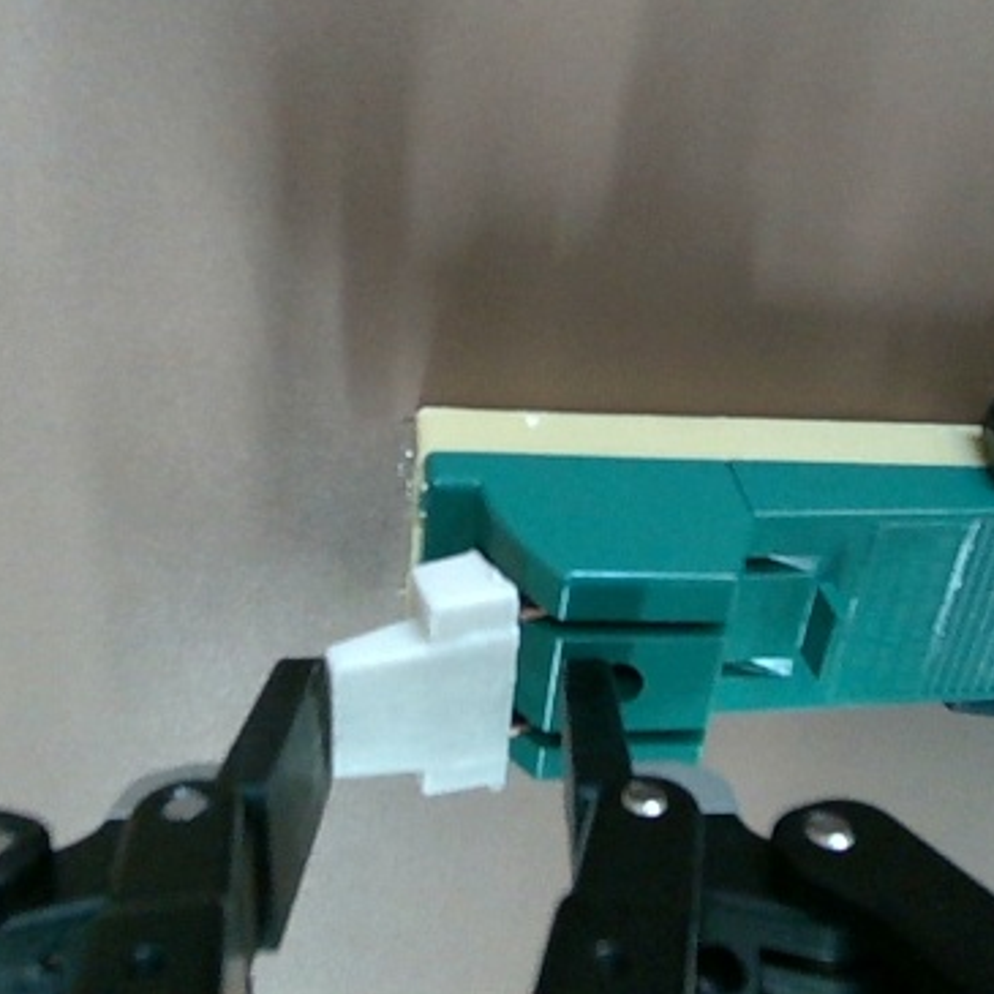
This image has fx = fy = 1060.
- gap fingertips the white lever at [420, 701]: 0.8 inches
